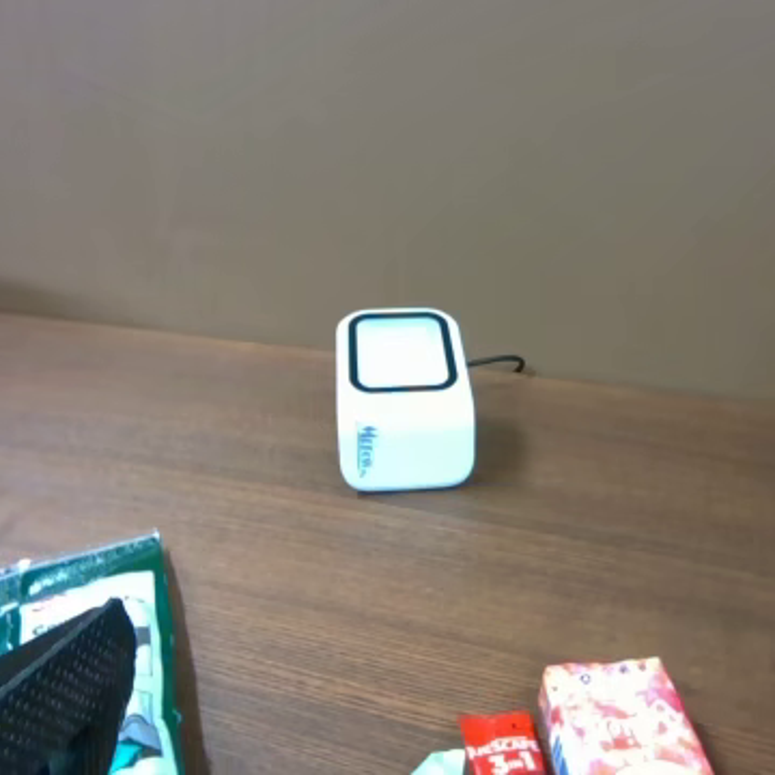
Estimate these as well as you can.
Along the approach direction, how far must the gripper still advance to reach the packet @ <618, 730> in millimeters? about 119 mm
Before grasping the packet @ <618, 730>, what lateral and vertical alignment move is needed in millimeters? 57 mm right, 163 mm down
